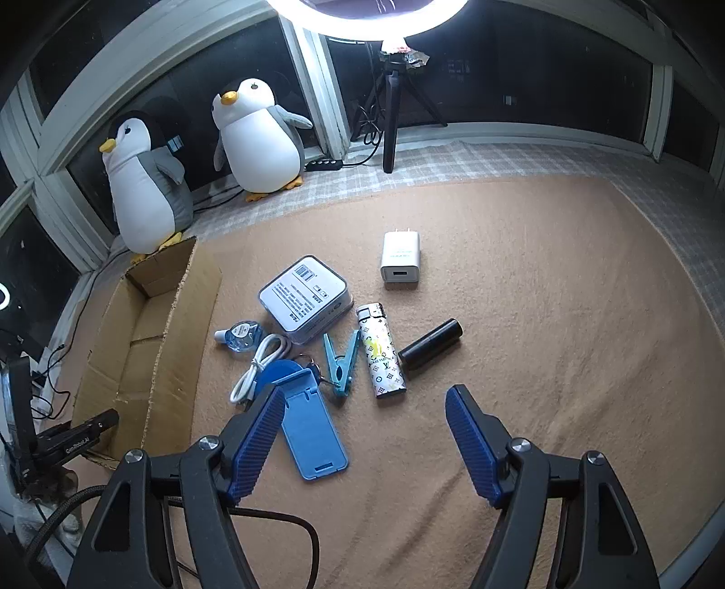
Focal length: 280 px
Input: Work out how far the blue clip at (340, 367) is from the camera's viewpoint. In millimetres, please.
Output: The camera is 210mm from the blue clip at (340, 367).
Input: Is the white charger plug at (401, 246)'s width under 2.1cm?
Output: No
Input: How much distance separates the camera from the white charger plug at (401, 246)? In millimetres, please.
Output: About 255mm from the camera.
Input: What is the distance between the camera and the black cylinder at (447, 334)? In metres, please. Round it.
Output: I'd estimate 0.21m.
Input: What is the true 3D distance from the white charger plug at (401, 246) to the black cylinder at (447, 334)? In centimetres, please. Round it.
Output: Roughly 10cm.
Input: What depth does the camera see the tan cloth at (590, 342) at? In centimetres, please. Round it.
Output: Estimated at 18cm.
